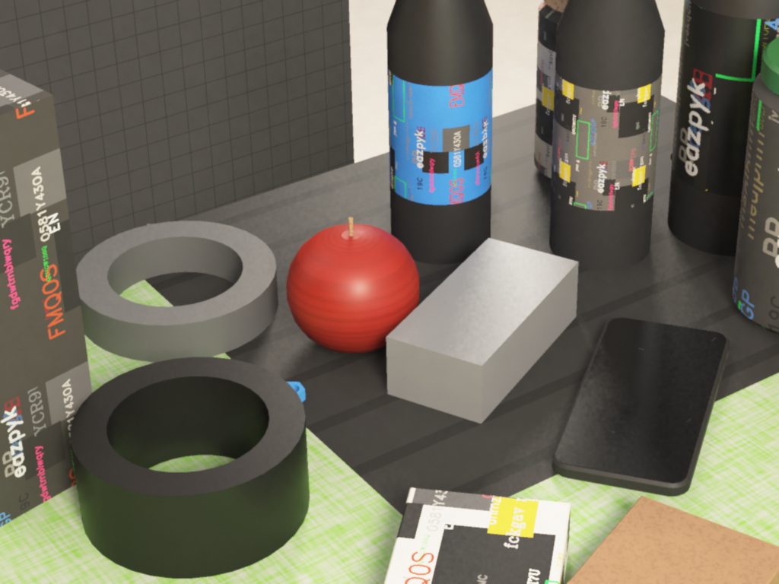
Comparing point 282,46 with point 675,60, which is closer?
point 282,46

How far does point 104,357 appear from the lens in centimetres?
95.1

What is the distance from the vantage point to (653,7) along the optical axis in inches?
37.46

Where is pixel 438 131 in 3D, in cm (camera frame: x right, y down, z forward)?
(2.8, -9.0, 98.0)

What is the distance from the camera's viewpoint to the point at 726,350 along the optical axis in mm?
931

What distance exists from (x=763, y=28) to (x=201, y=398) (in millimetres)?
367

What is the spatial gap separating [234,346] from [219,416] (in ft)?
0.325

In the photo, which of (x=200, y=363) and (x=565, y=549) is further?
(x=200, y=363)

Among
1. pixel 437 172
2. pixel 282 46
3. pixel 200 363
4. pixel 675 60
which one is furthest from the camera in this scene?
pixel 675 60

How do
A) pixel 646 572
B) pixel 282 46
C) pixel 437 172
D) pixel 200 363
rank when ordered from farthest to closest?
pixel 282 46 → pixel 437 172 → pixel 200 363 → pixel 646 572

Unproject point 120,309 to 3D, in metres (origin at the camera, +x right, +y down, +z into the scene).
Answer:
(-0.146, 0.009, 0.946)

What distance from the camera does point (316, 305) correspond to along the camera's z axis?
913mm

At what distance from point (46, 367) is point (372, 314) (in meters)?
0.182

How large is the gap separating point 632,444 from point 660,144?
0.344 metres

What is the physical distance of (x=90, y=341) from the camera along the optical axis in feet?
3.164

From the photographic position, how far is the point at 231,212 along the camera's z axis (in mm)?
1084

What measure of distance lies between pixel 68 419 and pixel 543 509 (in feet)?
0.757

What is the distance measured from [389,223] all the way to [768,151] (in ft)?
0.847

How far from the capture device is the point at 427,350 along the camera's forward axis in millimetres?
886

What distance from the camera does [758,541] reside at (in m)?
0.779

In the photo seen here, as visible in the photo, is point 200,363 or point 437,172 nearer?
point 200,363

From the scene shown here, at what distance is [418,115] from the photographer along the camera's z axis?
0.978m

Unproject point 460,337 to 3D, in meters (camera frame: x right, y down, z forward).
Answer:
(0.036, 0.023, 0.895)
